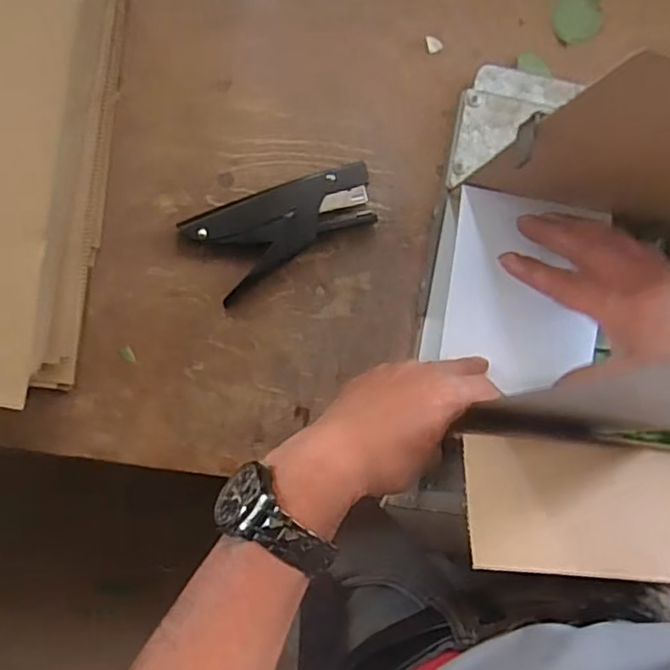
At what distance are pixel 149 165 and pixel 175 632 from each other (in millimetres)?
366

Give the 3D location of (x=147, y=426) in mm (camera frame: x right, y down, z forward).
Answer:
(-160, 80, 519)

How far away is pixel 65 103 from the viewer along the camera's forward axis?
437 mm

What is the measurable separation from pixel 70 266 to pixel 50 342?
0.06m

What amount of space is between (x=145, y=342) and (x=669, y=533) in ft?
1.32

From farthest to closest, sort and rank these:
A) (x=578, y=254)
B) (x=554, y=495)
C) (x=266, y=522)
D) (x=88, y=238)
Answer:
(x=88, y=238) → (x=578, y=254) → (x=554, y=495) → (x=266, y=522)

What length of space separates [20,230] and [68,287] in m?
0.06

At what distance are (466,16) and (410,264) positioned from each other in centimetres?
20.9

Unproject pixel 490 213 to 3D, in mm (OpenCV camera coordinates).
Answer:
(113, -86, 470)

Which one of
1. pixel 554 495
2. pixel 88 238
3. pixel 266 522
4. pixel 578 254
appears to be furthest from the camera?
pixel 88 238

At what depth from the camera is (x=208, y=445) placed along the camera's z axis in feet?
1.73

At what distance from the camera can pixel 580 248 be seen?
1.410ft

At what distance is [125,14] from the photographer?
512mm

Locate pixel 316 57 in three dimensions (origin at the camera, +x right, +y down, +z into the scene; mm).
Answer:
(-16, -221, 527)

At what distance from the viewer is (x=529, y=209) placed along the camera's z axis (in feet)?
1.56

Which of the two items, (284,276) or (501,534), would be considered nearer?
(501,534)

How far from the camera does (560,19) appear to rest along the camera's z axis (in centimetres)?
54.9

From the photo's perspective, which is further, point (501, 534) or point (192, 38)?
point (192, 38)

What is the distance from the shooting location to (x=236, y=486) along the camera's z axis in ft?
1.10

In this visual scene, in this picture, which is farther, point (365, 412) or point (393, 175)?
point (393, 175)

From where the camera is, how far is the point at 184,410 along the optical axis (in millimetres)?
523

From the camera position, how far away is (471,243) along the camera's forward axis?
47.2 cm

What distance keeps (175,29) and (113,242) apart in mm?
177
